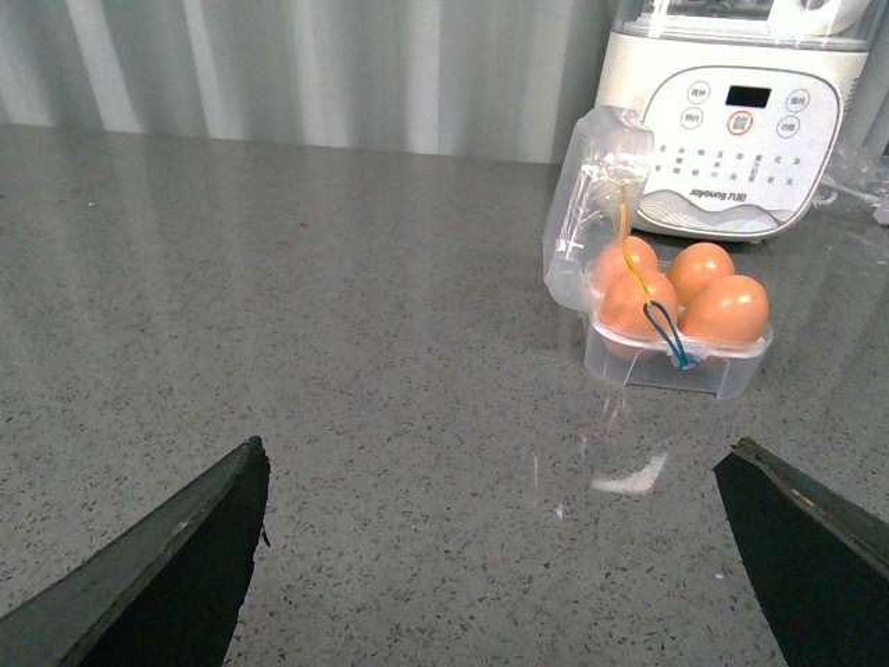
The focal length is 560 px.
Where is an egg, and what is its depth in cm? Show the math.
Position in the image: (727, 316)
Edge pixels: (714, 345), (743, 276)
Apparent size = sqrt((743 - 714)**2 + (345 - 276)**2) = 75 px
True size ~ 4.4 cm
Depth = focal length * true size / apparent size = 560 * 4.4 / 75 = 32.9 cm
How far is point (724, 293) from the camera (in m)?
0.307
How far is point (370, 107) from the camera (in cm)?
74.0
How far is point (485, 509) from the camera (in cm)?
24.6
